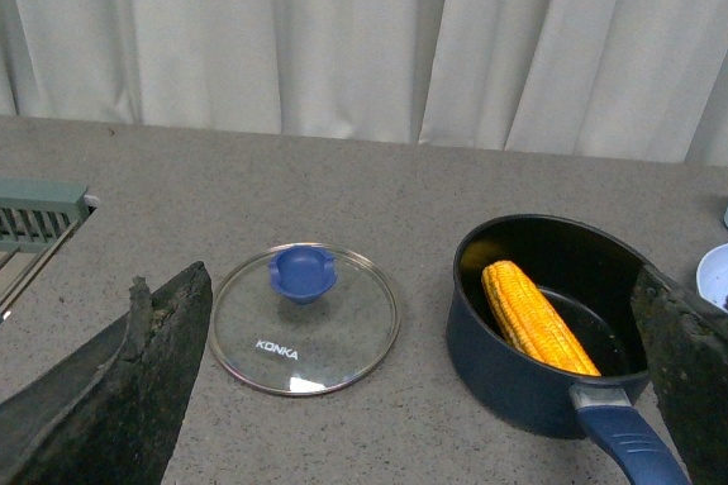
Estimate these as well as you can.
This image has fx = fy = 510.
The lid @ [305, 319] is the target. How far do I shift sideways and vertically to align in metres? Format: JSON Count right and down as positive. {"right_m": -0.07, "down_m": 0.25}
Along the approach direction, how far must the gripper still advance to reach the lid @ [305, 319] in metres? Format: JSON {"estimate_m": 0.25}
